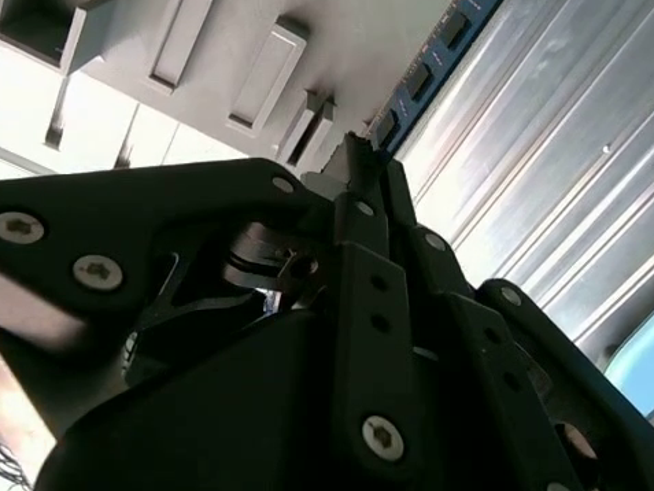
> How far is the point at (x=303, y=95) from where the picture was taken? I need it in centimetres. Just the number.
27.7
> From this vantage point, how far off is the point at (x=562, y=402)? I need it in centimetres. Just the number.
10.5
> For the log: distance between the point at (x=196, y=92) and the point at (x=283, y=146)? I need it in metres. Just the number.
0.053
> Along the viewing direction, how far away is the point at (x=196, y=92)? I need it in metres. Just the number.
0.278
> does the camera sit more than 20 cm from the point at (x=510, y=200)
yes
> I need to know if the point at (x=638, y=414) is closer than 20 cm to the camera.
yes
